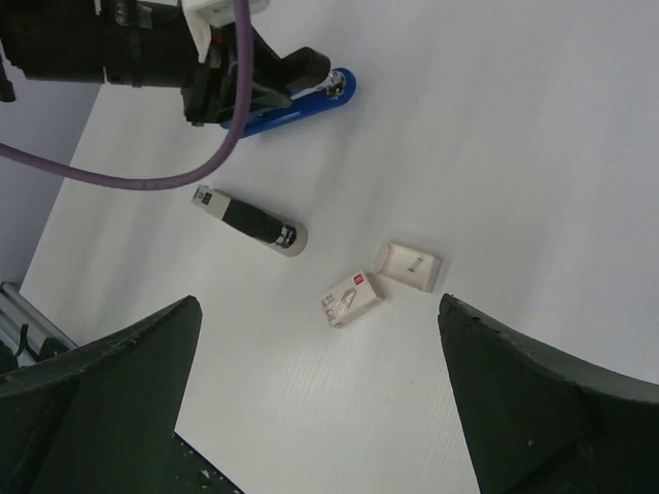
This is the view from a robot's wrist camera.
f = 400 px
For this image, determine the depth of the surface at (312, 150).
43.5 cm

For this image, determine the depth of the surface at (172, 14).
27.9 cm

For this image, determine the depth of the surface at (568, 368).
8.3 cm

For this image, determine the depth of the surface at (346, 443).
34.9 cm

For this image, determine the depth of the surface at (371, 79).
41.7 cm

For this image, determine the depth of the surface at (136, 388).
9.7 cm

